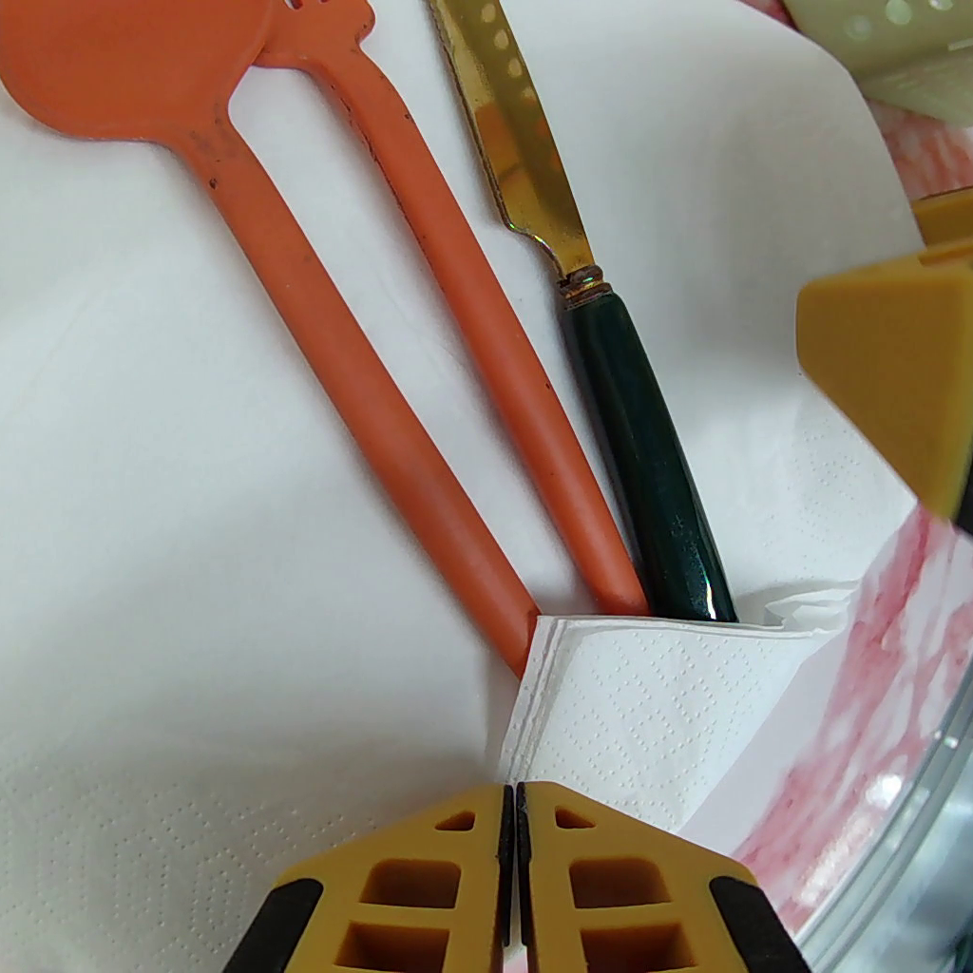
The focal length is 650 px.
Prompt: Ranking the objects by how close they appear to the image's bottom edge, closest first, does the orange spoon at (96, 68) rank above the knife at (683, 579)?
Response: no

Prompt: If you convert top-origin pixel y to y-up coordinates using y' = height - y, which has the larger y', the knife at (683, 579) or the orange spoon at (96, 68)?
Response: the orange spoon

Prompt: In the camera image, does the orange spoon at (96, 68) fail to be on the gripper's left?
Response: no

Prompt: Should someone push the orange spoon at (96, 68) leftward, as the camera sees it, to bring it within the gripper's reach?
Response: no

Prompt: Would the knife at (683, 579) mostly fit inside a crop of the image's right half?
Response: yes

